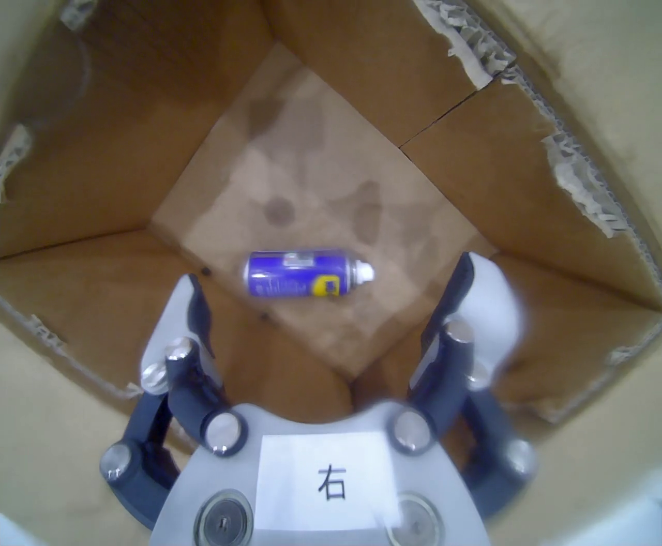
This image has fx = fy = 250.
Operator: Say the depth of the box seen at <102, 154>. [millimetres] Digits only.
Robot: 147
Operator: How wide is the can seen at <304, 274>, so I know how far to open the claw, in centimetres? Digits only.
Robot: 4.2
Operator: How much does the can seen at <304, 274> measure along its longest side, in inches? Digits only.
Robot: 4.8
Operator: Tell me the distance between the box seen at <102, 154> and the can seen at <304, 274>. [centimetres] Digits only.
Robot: 16.0
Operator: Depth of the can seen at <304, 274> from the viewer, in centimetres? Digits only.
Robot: 21.9
